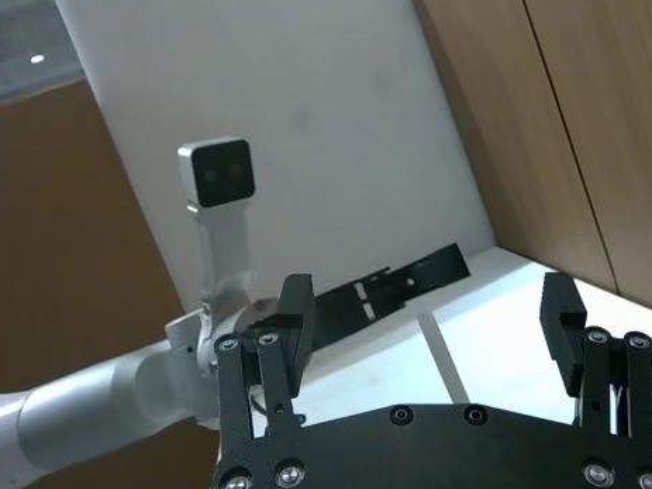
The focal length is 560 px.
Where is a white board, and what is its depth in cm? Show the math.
Location: (259, 24)
Edge pixels: (120, 154), (427, 46)
Apparent size = sqrt((427 - 120)**2 + (154 - 46)**2) = 325 px
Physical size ~ 53.1 cm
Depth = focal length * physical size / apparent size = 560 * 53.1 / 325 = 91.5 cm
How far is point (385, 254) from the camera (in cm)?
97.4
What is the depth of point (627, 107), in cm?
52.4
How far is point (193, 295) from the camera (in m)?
0.879
